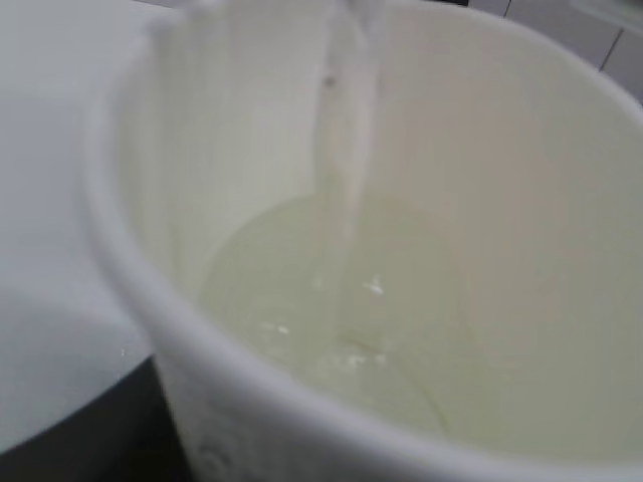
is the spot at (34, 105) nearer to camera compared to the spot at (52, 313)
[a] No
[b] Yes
[a] No
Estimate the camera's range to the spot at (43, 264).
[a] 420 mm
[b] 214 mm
[b] 214 mm
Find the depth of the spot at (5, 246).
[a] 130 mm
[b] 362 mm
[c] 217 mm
[c] 217 mm
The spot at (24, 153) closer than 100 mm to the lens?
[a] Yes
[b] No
[b] No
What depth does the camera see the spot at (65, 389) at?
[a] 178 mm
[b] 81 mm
[a] 178 mm
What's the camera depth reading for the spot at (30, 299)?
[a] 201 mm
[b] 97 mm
[a] 201 mm
